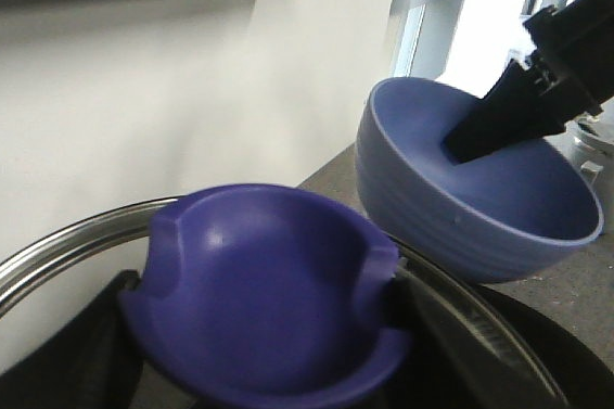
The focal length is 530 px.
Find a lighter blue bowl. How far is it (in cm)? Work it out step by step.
Pixel: (499, 230)
Opposite edges: (362, 122), (572, 252)
Apparent size = sqrt((572 - 362)^2 + (252 - 122)^2) = 247 px
Actual size ≈ 12.6 cm
Distance = focal length * actual size / apparent size = 530 * 12.6 / 247 = 27.0 cm
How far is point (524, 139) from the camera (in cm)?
35.4
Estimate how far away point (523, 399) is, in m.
0.071
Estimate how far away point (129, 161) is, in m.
0.404
